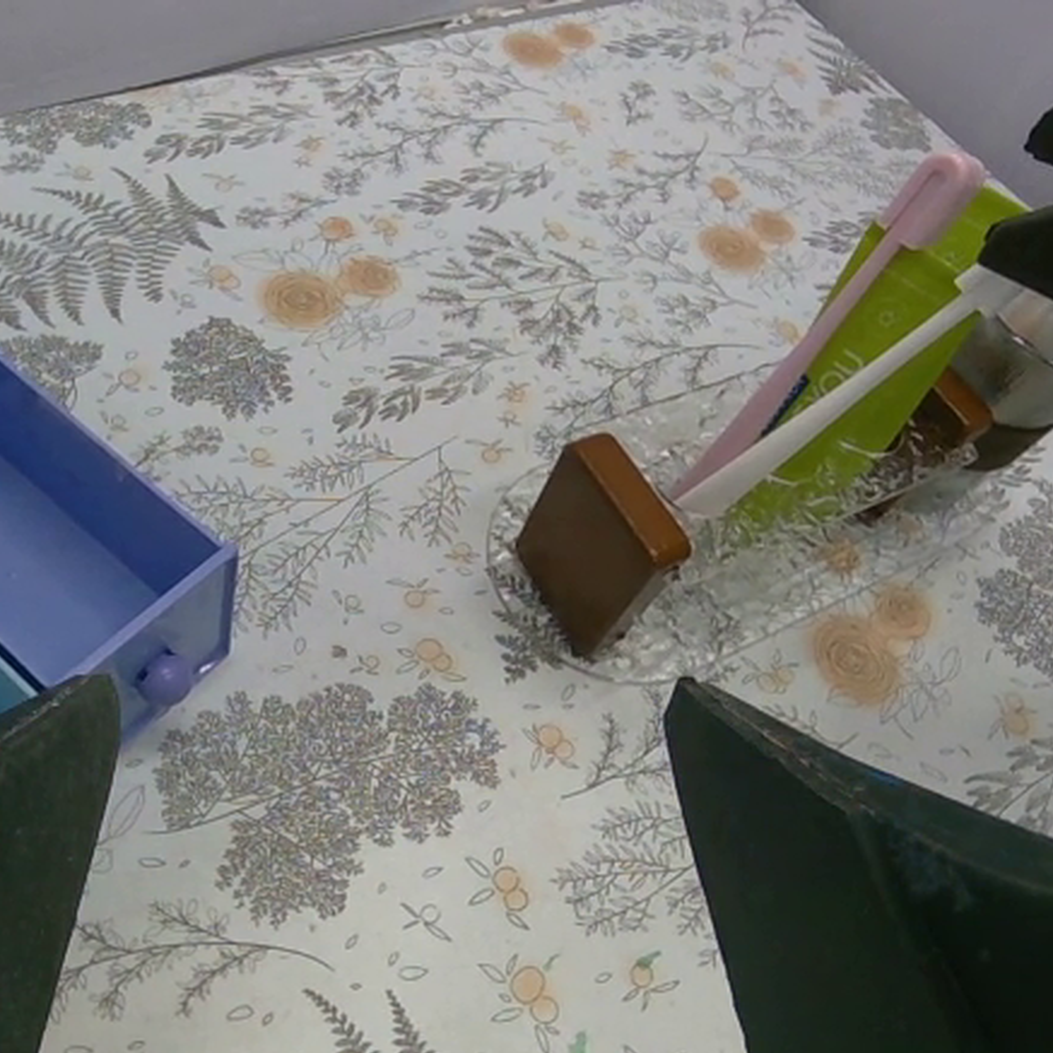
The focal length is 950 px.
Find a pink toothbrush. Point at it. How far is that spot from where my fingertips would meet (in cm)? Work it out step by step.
Where the fingertips would meet: at (394, 701), depth: about 14.9 cm
Pink toothbrush: at (943, 186), depth: about 27.9 cm
Forward = object depth - fingertip depth = 27.9 - 14.9 = 13.0 cm
Right of the fingertips: about 16.3 cm
Down from the fingertips: about -13.8 cm
Straight-line distance = sqrt(forward^2 + right^2 + down^2) = sqrt(13.0^2 + 16.3^2 + (-13.8)^2) = 25.0 cm
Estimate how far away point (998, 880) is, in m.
0.071
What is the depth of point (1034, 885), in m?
0.070
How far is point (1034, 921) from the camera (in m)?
0.065
